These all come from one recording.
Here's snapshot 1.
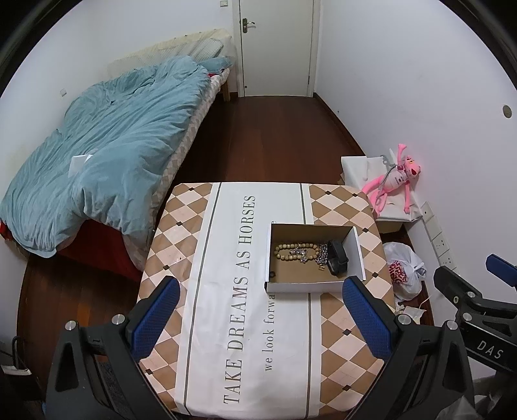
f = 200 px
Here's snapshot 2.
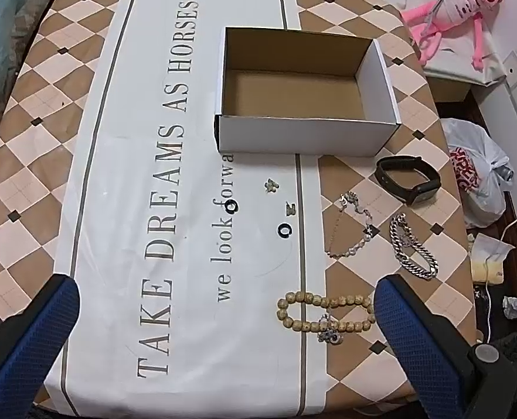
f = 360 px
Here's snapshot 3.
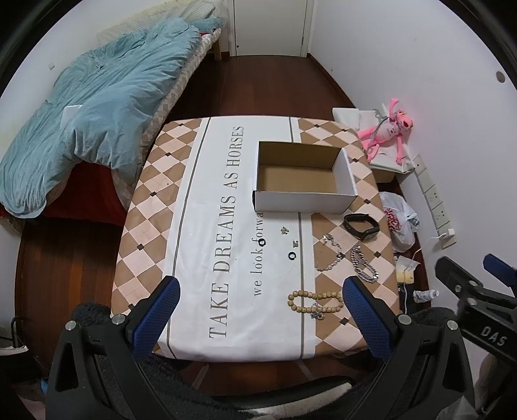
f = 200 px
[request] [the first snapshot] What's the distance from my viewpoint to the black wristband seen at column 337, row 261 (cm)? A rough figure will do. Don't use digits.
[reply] thirty-nine centimetres
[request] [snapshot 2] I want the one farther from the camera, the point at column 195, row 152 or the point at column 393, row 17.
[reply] the point at column 393, row 17
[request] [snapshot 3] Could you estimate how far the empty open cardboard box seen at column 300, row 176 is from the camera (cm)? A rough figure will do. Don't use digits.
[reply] forty-one centimetres
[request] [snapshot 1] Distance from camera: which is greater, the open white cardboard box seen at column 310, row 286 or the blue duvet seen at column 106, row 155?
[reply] the blue duvet
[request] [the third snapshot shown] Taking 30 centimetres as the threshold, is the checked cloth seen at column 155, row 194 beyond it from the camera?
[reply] yes
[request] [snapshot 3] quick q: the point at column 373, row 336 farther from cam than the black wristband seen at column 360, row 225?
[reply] no
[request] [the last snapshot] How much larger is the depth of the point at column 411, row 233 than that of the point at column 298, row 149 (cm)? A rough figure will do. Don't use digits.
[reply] thirty-one centimetres
